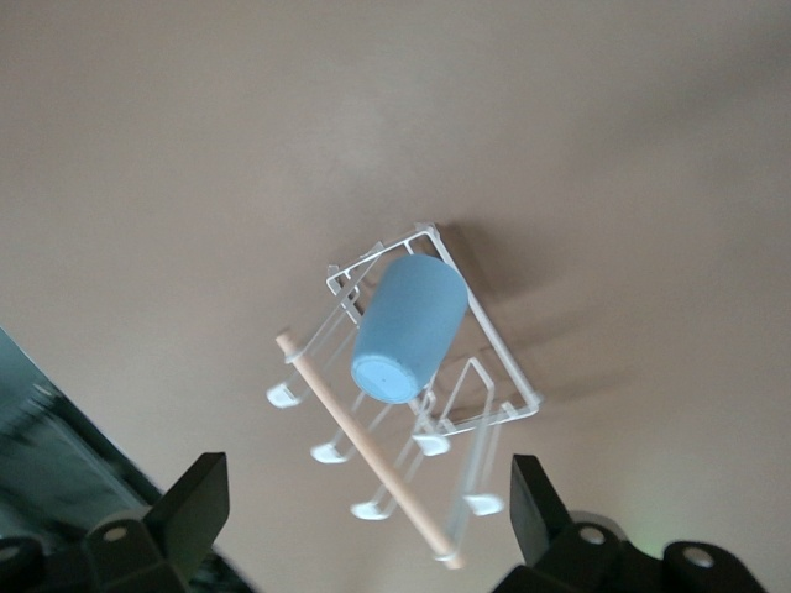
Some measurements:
- How far apart are the jaw tips and the cup holder at 509,360? Give it in meters. Format: JSON
- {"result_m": 0.342}
